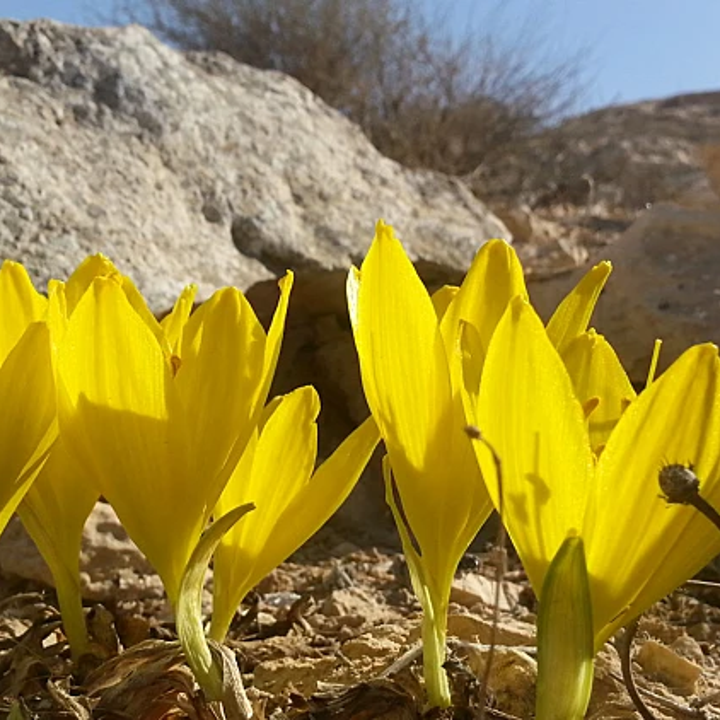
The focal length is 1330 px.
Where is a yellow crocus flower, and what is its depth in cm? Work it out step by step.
Position in the image: (429, 406)
Edges: (388, 226), (439, 703)
Apparent size = √((439 − 388)² + (703 − 226)²) = 480 px
Actual size ≈ 9.4 cm
Distance from the camera = focal length × actual size ÷ apparent size = 1330 × 9.4 ÷ 480 = 26.0 cm
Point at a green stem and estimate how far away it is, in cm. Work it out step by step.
Position in the image: (195, 618)
Edges: (203, 693), (209, 526)
Apparent size = √((209 − 203)² + (693 − 526)²) = 167 px
Actual size ≈ 3.4 cm
Distance from the camera = focal length × actual size ÷ apparent size = 1330 × 3.4 ÷ 167 = 27.1 cm
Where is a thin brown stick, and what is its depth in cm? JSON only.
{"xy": [691, 495], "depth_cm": 22.2}
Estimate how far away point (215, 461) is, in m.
0.269
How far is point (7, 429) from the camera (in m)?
0.260
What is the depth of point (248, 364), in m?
0.268
